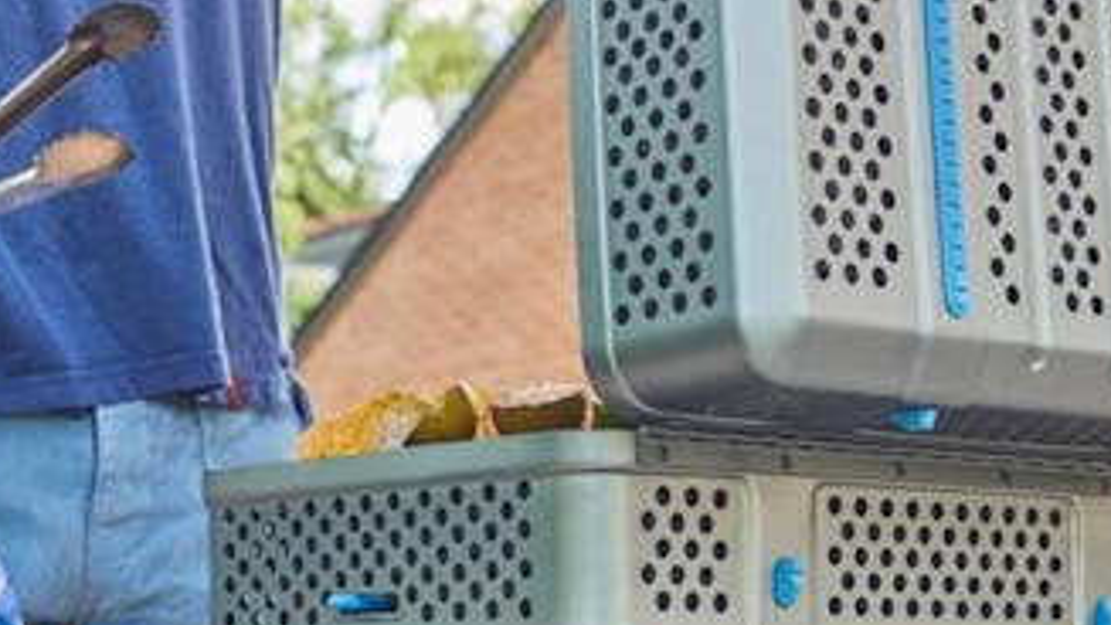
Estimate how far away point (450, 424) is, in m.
1.034
